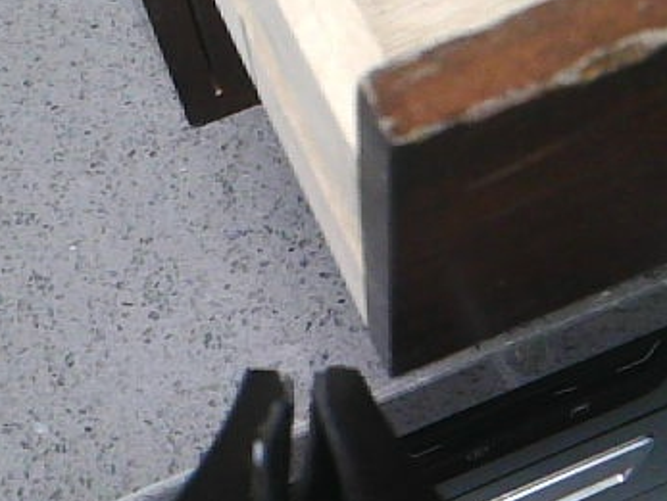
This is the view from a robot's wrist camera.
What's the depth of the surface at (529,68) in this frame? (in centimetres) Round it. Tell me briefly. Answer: The z-distance from the camera to the surface at (529,68) is 9 centimetres.
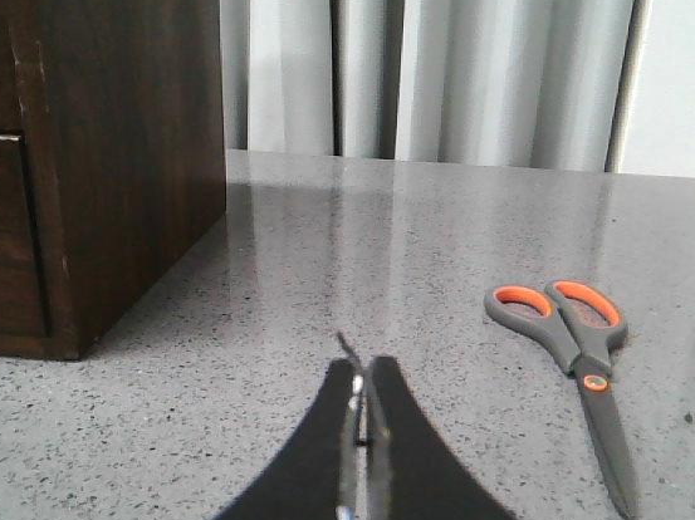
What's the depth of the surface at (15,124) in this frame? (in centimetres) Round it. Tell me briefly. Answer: The z-distance from the camera to the surface at (15,124) is 27 centimetres.
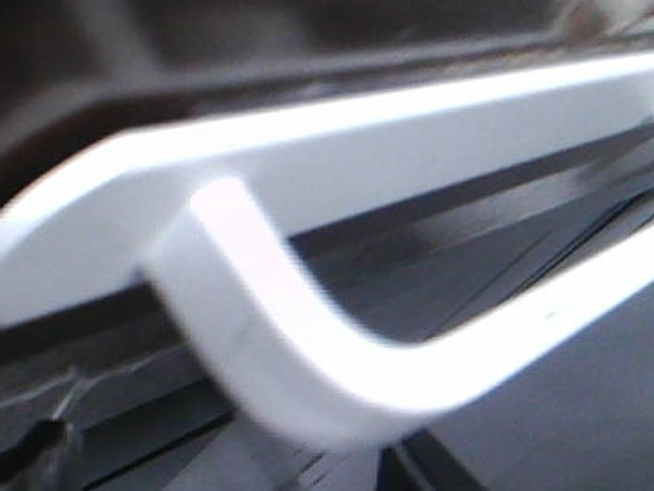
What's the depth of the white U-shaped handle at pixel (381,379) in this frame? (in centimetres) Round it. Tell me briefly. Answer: The z-distance from the camera to the white U-shaped handle at pixel (381,379) is 9 centimetres.
